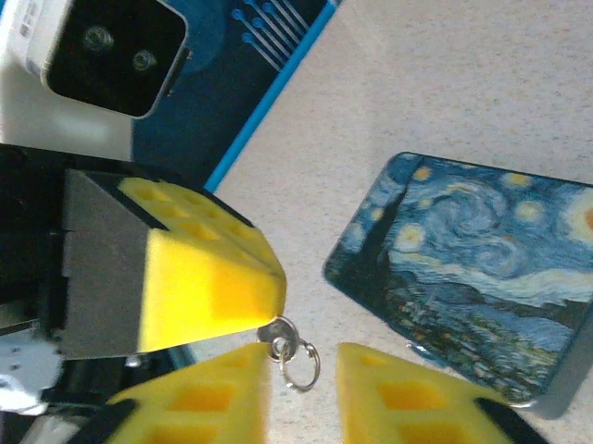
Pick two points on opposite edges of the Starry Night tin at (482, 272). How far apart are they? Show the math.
True span ≈ 12.8 cm
Endpoints: (433, 357), (539, 176)
Span in the image = √((539 − 433)² + (357 − 176)²) = 210 px
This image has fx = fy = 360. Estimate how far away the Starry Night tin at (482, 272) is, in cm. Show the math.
Depth = focal length × true span / span in the image = 360 × 12.8 / 210 = 21.9 cm
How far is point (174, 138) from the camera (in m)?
0.707
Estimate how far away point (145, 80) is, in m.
0.134
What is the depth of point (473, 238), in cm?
23.2
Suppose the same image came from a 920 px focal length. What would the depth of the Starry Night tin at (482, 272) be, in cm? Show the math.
Depth = focal length × true span / span in the image = 920 × 12.8 / 210 = 56.1 cm
